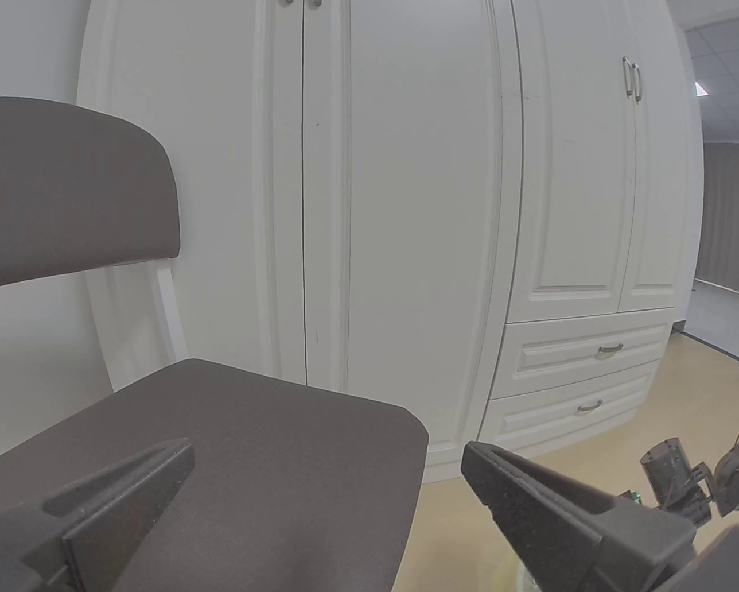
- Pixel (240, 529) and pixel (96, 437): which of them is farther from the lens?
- Pixel (96, 437).
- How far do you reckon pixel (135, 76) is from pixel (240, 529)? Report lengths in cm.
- 61.1 centimeters.
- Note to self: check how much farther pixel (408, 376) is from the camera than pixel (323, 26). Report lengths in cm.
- 20.3 centimeters.
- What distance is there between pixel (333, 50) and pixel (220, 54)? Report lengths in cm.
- 17.8 centimeters.
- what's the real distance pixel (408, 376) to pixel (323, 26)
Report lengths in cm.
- 63.3 centimeters.
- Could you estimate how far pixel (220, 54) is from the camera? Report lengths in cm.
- 34.5 centimeters.
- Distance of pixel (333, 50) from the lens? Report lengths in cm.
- 38.5 centimeters.
